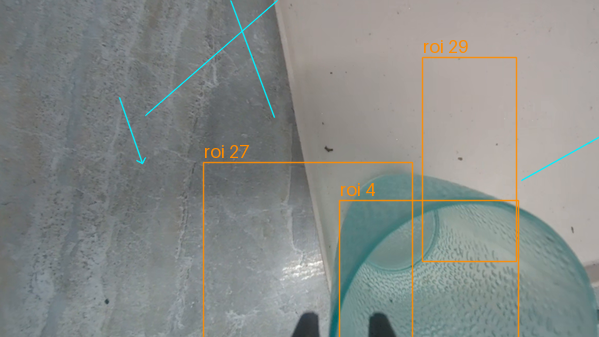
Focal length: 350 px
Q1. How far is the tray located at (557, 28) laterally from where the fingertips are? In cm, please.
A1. right 13.1 centimeters

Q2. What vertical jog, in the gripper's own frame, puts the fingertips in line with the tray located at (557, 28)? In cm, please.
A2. up 4.4 centimeters

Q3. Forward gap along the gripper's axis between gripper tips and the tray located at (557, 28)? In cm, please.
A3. 15.4 centimeters

